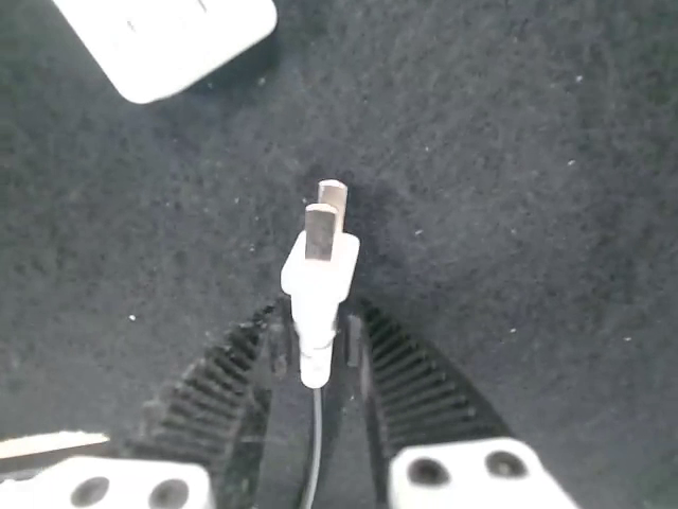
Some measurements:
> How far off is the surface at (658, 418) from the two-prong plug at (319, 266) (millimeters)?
113 millimeters
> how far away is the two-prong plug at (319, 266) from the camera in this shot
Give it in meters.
0.107 meters
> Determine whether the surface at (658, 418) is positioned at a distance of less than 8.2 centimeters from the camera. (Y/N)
N
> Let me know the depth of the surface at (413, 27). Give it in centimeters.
9.6 centimeters
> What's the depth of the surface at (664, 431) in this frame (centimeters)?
14.3 centimeters
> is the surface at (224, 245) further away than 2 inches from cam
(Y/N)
Y
